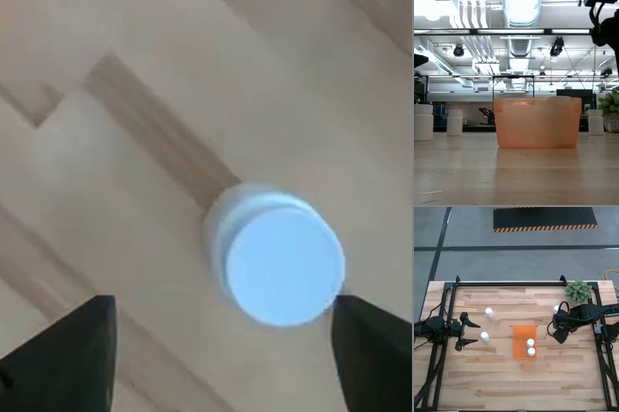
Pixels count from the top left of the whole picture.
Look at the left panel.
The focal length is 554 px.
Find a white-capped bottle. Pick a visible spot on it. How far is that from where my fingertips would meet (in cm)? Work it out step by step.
Where the fingertips would meet: at (239, 328), depth ≈ 10.9 cm
White-capped bottle: at (277, 256), depth ≈ 16.0 cm
Forward = object depth - fingertip depth = 16.0 - 10.9 = 5.1 cm
Right of the fingertips ≈ 1.6 cm
Down from the fingertips ≈ -1.2 cm
Distance = √(forward² + right² + down²) = √(5.1² + 1.6² + (-1.2)²) = 5.5 cm
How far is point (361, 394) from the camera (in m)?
0.093
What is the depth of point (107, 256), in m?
0.232
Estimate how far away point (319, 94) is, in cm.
22.3
